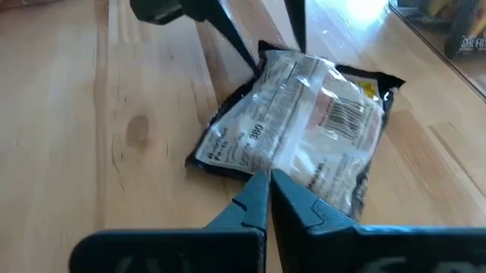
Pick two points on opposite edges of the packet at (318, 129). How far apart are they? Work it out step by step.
True size ≈ 11.5 cm
Edges: (227, 100), (374, 147)
Apparent size = sqrt((374 - 227)^2 + (147 - 100)^2) = 154 px
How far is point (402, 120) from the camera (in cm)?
21.9
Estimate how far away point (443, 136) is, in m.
0.213
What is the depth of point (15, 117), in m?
0.187
